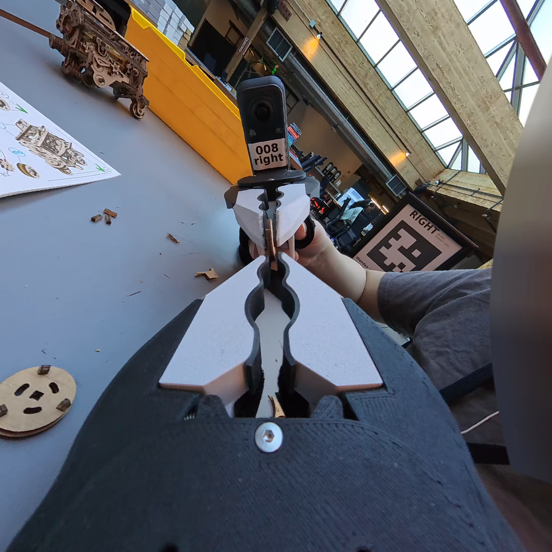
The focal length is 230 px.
> how far is the point at (366, 367) from the point at (256, 391) in real life
Reply in plain English.
The distance of the point at (256, 391) from the point at (366, 367) is about 129 millimeters.
> Compare the depth of the point at (510, 56) and the point at (256, 391). Which is farther? Reply in plain English.
As for the point at (510, 56) and the point at (256, 391), the farther away is the point at (510, 56).
> Compute the depth of the point at (10, 416) in camera coordinates. Reply in plain English.
The range from the camera to the point at (10, 416) is 84 millimeters.
> Determine the distance from the point at (10, 416) to the point at (454, 98). Reply in plain English.
The distance separating the point at (10, 416) and the point at (454, 98) is roughly 4879 millimeters.
> what is distance of the point at (454, 98) to the camera
Reply in plain English.
The depth of the point at (454, 98) is 3286 millimeters.
